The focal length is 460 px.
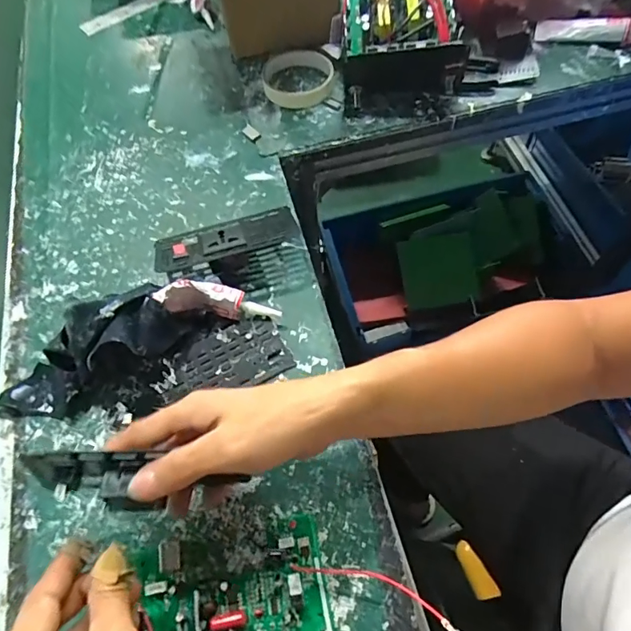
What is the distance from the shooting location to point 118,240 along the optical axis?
461 millimetres

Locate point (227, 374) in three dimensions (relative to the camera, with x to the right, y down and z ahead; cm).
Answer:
(-7.4, 4.9, 38.7)

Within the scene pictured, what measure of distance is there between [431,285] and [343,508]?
0.801m

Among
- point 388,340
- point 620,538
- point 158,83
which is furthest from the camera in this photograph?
point 388,340

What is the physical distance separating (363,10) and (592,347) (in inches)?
18.66

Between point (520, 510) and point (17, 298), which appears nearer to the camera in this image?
point (17, 298)

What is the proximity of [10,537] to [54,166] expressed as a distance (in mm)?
376

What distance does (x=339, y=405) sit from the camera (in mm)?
283

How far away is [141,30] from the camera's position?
2.084 feet

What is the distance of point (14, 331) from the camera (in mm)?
417

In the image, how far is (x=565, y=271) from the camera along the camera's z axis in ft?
3.590

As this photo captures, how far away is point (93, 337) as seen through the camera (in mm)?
346

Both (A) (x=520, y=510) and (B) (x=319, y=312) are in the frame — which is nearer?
(B) (x=319, y=312)

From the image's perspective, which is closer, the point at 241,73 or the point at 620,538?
the point at 620,538

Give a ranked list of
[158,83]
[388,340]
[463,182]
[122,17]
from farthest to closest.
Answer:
1. [463,182]
2. [388,340]
3. [122,17]
4. [158,83]

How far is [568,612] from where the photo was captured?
1.317ft

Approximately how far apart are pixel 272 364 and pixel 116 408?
0.429 ft

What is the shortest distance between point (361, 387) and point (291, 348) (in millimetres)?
124

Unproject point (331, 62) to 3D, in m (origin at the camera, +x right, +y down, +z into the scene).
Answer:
(0.019, -0.303, 0.552)

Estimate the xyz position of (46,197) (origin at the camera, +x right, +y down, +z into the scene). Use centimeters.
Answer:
(-28.6, -12.6, 49.0)

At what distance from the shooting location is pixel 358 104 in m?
0.529

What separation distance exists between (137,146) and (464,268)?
780mm

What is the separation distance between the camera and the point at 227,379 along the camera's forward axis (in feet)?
1.263
